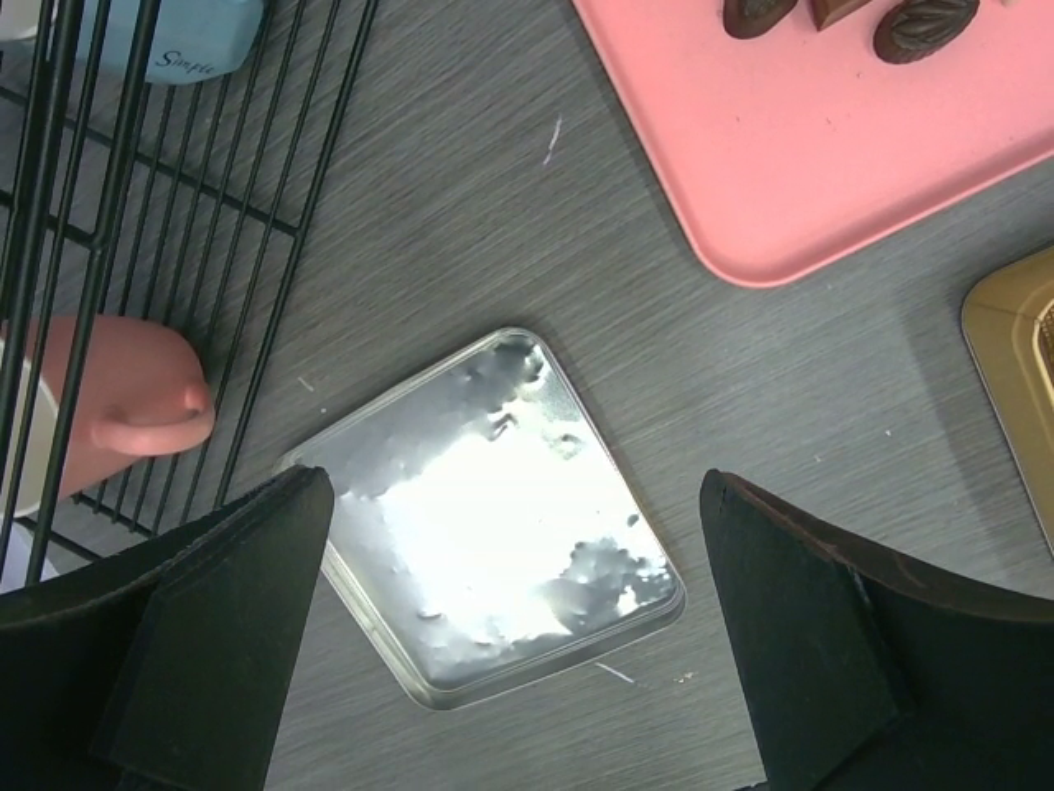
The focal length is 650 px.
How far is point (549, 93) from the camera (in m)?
0.300
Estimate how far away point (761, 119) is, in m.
0.285
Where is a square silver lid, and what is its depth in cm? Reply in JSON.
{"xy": [494, 561], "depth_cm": 37.0}
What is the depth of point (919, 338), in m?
0.299
